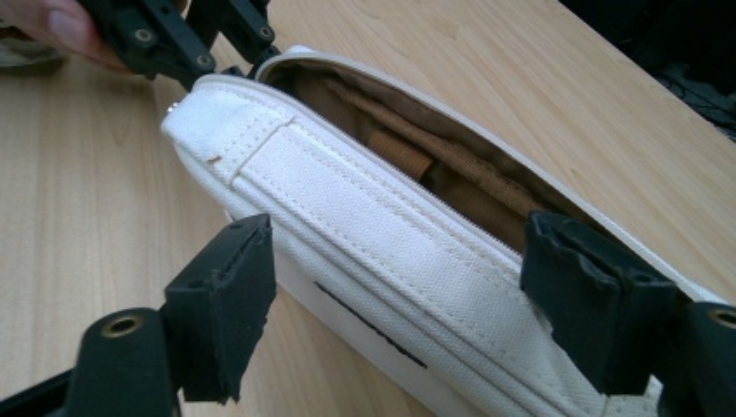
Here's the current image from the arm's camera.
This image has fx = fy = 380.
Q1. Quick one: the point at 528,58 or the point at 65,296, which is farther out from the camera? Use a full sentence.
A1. For the point at 65,296 versus the point at 528,58, the deeper object is the point at 528,58.

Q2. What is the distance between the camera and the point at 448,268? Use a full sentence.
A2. In this image, the depth of the point at 448,268 is roughly 107 millimetres.

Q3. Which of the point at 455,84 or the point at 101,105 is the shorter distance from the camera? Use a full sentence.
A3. Comparing the point at 455,84 and the point at 101,105, the smaller distance from the camera belongs to the point at 101,105.

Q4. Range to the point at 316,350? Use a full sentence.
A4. The estimated depth of the point at 316,350 from the camera is 179 millimetres.

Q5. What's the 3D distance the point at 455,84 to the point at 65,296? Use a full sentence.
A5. The vector from the point at 455,84 to the point at 65,296 has a length of 297 millimetres.

